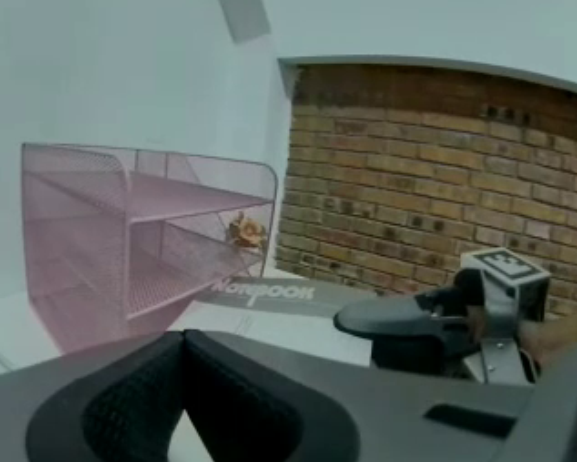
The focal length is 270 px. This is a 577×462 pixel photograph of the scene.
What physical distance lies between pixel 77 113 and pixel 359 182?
0.900 metres

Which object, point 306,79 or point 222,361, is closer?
point 222,361

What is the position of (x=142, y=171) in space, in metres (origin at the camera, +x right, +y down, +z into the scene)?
(-0.281, -0.118, 0.479)

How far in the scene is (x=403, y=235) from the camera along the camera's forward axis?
3.299 feet

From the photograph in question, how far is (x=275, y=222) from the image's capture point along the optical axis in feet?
3.684

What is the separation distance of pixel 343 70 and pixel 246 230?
2.784ft

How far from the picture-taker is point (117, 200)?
16.0 centimetres

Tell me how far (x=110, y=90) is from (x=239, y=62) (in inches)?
21.38

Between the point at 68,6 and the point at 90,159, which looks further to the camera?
the point at 68,6

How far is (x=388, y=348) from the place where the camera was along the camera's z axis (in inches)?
8.98

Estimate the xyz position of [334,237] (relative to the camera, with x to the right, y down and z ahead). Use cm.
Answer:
(16.9, 2.4, 107.0)

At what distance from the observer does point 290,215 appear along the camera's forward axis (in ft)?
3.617

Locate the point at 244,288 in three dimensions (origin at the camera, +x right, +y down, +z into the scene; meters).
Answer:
(-0.044, 0.062, 0.292)

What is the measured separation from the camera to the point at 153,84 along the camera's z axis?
0.533 meters

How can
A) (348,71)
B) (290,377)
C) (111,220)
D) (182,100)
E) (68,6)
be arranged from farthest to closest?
(348,71) > (182,100) > (68,6) > (111,220) > (290,377)

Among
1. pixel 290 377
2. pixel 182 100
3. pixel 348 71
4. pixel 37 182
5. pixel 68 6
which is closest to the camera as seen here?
pixel 290 377

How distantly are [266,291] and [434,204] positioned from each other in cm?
86.3

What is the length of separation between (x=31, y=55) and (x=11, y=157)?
18.0cm

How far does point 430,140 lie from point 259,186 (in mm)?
807

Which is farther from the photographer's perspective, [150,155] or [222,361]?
[150,155]

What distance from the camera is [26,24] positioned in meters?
0.226

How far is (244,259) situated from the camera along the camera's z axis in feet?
1.191

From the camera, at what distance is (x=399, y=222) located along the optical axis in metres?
1.003
